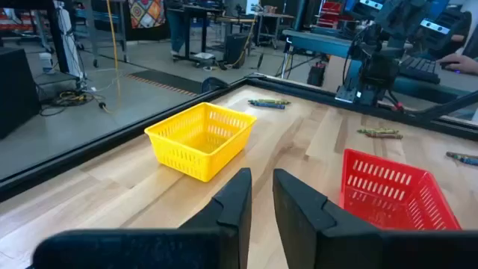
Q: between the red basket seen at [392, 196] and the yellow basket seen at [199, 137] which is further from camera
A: the yellow basket
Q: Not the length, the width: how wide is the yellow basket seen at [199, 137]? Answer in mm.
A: about 127 mm
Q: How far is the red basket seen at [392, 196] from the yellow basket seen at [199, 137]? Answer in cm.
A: about 31.9 cm
